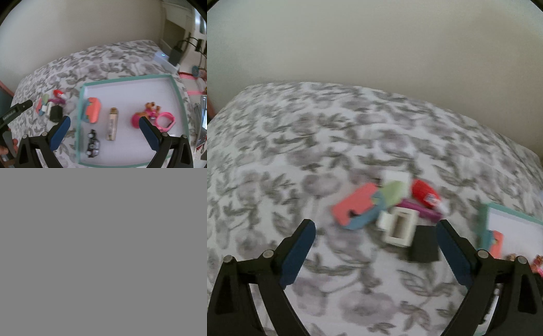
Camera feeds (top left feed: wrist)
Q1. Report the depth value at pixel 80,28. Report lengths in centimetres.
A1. 38.3 cm.

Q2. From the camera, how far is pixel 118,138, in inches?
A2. 6.5 in.

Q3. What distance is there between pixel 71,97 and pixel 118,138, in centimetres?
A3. 20.2 cm.

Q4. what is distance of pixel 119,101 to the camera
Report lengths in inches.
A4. 8.8 in.

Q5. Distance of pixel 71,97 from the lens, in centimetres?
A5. 27.2 cm.

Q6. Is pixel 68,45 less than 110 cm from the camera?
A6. Yes.

